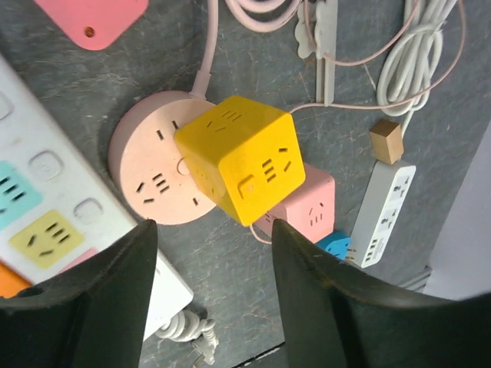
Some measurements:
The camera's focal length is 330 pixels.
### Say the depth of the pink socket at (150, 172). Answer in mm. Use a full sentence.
The pink socket at (150, 172) is at a depth of 236 mm.

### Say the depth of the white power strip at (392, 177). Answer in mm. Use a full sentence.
The white power strip at (392, 177) is at a depth of 424 mm.

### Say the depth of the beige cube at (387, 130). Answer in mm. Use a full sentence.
The beige cube at (387, 130) is at a depth of 391 mm.

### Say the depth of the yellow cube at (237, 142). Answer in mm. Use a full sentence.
The yellow cube at (237, 142) is at a depth of 197 mm.

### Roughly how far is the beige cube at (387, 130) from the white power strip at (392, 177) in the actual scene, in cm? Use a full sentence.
A string stretched from the beige cube at (387, 130) to the white power strip at (392, 177) would measure 6.8 cm.

